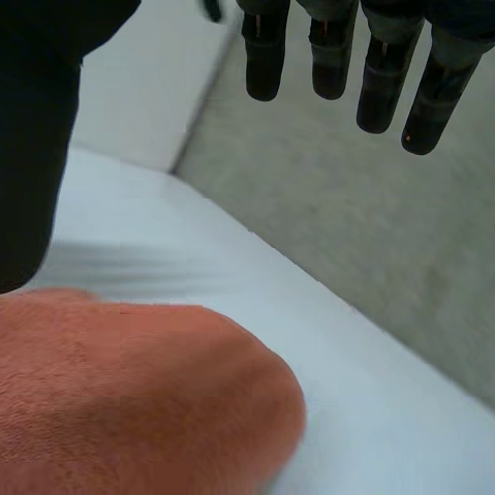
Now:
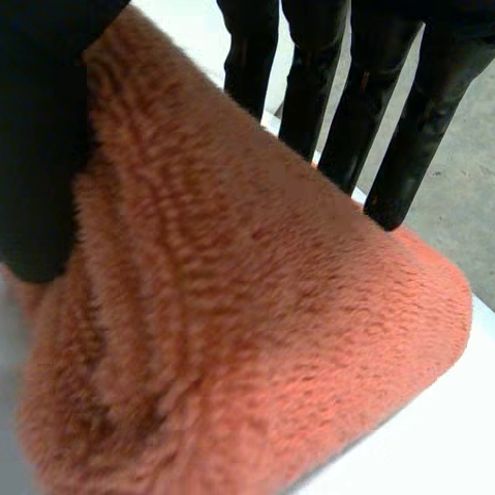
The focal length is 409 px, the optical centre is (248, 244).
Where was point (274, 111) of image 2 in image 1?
[170, 170]
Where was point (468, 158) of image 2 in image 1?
[333, 193]
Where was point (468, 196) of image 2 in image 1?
[339, 226]
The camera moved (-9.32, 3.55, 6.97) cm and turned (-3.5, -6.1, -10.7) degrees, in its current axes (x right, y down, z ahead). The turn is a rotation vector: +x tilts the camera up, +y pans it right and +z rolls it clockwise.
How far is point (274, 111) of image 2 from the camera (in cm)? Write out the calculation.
Match in image 1: (170, 170)
Lens distortion: small
With the camera's turn undone = (170, 170) rotated by (3.5, 6.1, 10.7) degrees = (231, 136)
Disparity in x = 231 - 274 = -43 px
Pixels from centre = 231 - 248 = -17 px
Depth = (focal length * move right - pixels from centre * move ahead) / disparity = (409 * (-9.32) - (-17) * 6.97) / (-43) = (-3811.88 - (-118.49)) / (-43) = -3693.39 / (-43) = 85.9 cm
